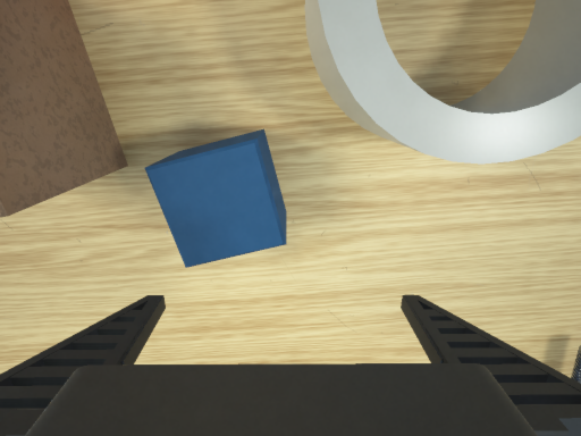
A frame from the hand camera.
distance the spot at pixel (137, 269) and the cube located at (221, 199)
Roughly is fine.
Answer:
around 0.08 m
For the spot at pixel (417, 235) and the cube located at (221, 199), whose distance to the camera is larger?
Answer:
the spot at pixel (417, 235)
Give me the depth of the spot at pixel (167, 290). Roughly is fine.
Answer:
around 0.17 m
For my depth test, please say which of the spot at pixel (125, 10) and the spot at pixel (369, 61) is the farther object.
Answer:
the spot at pixel (125, 10)
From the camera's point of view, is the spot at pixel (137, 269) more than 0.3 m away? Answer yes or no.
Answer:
no
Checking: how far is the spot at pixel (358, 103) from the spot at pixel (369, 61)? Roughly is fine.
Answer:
around 0.01 m
